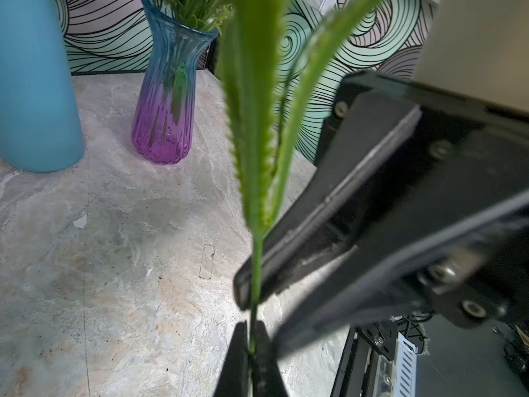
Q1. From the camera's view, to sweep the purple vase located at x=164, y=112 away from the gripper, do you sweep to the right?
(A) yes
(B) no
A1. B

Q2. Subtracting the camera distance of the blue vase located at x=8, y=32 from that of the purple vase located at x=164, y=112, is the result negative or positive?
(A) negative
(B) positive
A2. B

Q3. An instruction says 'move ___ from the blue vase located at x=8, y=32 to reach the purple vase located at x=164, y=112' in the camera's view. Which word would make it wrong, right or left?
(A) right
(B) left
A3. B

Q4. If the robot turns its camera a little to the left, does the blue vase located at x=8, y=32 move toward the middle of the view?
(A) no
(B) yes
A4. B

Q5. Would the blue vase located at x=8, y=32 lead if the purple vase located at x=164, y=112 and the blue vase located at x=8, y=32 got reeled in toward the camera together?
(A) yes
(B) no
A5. A

